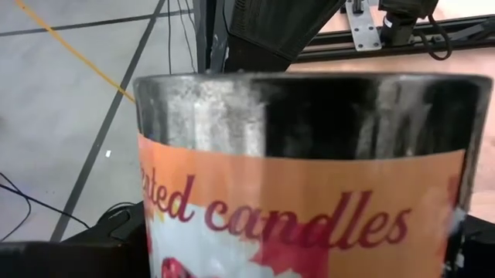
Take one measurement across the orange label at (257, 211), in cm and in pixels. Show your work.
Actual size ≈ 6.5 cm
Endpoints: (144, 206), (449, 220)
Size in the image = √((449 − 144)² + (220 − 206)²) = 305 px
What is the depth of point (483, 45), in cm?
48.5
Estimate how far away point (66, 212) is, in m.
1.461
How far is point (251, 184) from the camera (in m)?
0.043
